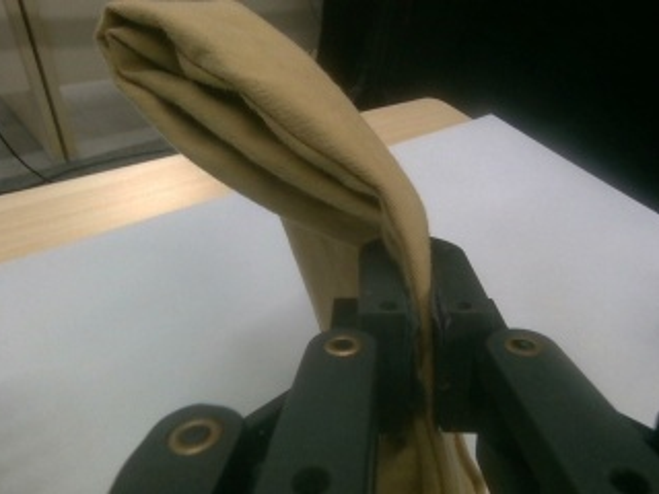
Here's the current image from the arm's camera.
Depth-wise, of the surface at 21,40 and the fabric near 279,155, the nearer is the fabric near 279,155.
Seen from the camera, the surface at 464,215 lies at a depth of 42.9 centimetres.
Relative to the camera, the surface at 400,147 sits at a depth of 50.1 centimetres.
The z-distance from the camera to the surface at 546,215 is 45.2 centimetres.
The surface at 161,307 has a depth from the camera of 30.3 centimetres.
From where the picture was taken, the surface at 202,326 is about 29.8 centimetres away.
Measured from the camera, the surface at 602,342 is 33.7 centimetres away.
